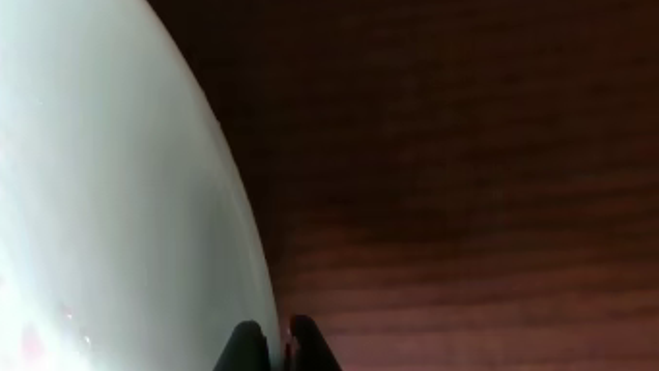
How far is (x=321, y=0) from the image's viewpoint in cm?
13.4

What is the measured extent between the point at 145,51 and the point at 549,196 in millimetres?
88

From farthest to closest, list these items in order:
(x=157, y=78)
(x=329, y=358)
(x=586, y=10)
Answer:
(x=586, y=10) → (x=157, y=78) → (x=329, y=358)

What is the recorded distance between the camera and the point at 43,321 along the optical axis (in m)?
0.12

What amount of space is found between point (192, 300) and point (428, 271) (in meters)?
0.05

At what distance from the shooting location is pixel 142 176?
110 mm

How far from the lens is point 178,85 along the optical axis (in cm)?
10.8

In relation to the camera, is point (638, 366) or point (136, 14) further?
point (638, 366)

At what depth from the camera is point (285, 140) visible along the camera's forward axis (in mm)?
137

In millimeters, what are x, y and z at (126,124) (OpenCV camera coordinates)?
(-37, -11, 109)

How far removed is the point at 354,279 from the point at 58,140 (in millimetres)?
69

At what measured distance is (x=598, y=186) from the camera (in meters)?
0.14

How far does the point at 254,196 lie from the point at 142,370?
4.4 cm

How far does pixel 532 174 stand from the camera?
13.7 cm

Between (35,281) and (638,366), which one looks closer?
(35,281)

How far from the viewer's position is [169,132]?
0.11 meters

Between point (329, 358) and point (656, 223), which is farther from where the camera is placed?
point (656, 223)

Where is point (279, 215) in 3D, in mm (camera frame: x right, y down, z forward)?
(-11, 6, 139)

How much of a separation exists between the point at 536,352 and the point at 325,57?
77 mm

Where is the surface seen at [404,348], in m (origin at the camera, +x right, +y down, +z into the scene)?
(0.016, 0.035, 0.142)

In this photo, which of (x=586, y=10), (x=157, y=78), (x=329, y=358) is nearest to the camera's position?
(x=329, y=358)

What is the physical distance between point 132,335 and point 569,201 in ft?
0.30

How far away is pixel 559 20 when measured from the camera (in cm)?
13.4
